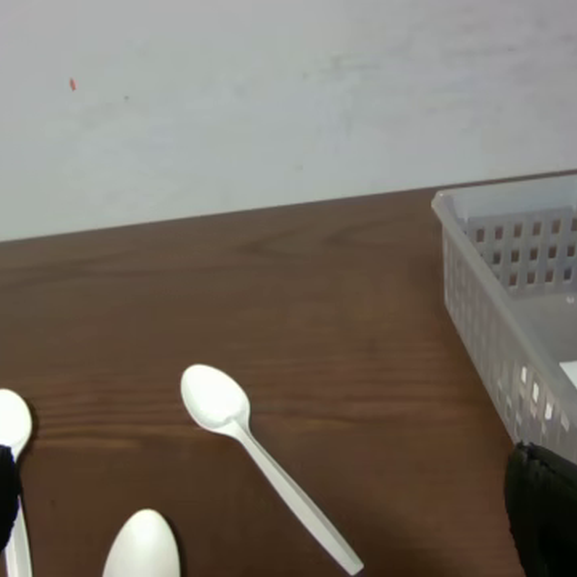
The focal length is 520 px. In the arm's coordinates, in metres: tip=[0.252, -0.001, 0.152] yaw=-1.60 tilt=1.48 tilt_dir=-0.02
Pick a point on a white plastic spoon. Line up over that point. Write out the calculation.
White plastic spoon: at (146, 536)
Where the gripper would land: below the picture
Offset right in the picture ≈ -0.074 m
Offset up in the picture ≈ 0.096 m
Picture right, in the arm's axes = (cos(yaw), sin(yaw)) = (cos(-1.60), sin(-1.60)) = (-0.029, -1.000)
Picture up, in the arm's axes = (-sin(yaw), cos(yaw)) = (1.000, -0.029)
Move = offset right · picture right + offset up · picture up = -0.074 · (-0.029, -1.000) + 0.096 · (1.000, -0.029) = (0.098, 0.071) m
Goal = tip + move = (0.252, -0.001) + (0.098, 0.071) = (0.350, 0.070) m
Distance to move = √(0.098² + 0.071²) = 0.121 m
Lined up before moving (within 0.02 m)? 0.121 ≥ 0.02, so no
